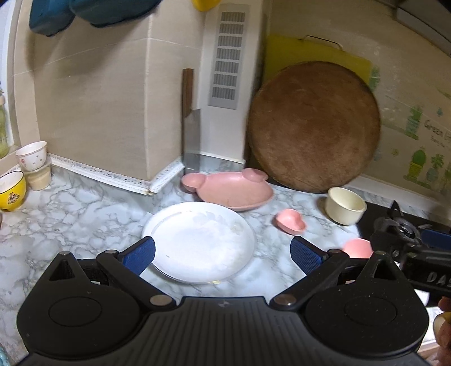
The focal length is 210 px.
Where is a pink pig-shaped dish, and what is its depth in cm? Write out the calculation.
Pixel: (231, 190)
Opposite edges: (196, 193), (271, 187)
Size in pixels = √((271 - 196)² + (193 - 187)²) = 75 px
Actual size ≈ 19.4 cm
Depth = focal length · actual size / size in pixels = 210 · 19.4 / 75 = 54.3 cm
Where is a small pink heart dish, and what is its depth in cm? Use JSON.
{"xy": [290, 221], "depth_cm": 46.9}
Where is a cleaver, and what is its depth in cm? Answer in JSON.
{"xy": [191, 138], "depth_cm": 53.3}
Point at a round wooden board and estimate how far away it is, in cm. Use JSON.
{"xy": [313, 126], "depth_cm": 49.0}
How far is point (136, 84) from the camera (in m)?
0.32
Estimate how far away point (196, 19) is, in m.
0.38
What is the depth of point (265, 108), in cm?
49.1
